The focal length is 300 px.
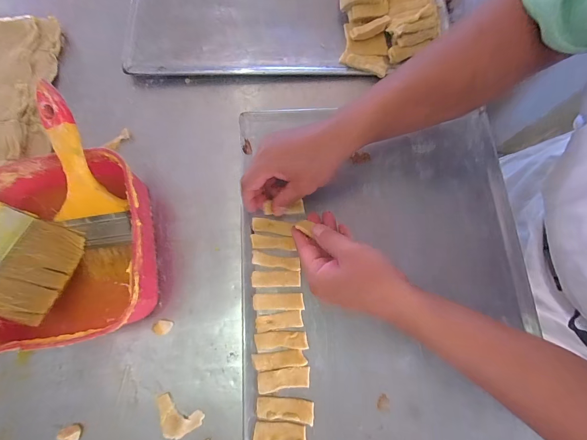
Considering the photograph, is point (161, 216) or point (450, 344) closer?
point (450, 344)

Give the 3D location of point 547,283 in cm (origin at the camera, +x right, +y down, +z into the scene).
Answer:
(30.2, 7.6, 36.0)

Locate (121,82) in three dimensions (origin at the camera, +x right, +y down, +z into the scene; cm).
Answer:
(-25.1, -20.2, 44.2)

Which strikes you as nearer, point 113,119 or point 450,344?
point 450,344

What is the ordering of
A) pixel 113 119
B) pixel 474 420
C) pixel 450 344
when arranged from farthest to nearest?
pixel 113 119 → pixel 474 420 → pixel 450 344

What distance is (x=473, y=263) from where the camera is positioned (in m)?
0.364

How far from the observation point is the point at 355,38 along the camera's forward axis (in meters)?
0.430

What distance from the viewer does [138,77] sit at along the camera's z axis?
431 mm

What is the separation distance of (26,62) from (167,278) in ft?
1.214

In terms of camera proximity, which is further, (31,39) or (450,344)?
(31,39)

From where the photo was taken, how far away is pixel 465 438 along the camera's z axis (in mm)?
315

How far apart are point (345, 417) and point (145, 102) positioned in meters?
0.473

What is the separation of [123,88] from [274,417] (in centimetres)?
47.4

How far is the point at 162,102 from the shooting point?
43.1 centimetres

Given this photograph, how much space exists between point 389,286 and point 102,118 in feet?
1.425

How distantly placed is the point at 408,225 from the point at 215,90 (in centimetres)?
32.4

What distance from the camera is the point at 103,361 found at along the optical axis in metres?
0.341

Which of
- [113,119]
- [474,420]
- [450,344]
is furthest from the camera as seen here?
[113,119]

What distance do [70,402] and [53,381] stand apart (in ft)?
0.102

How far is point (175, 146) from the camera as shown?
413mm

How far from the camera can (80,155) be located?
317 millimetres

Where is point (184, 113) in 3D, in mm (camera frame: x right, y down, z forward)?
(-153, -149, 425)

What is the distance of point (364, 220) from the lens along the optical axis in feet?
1.298
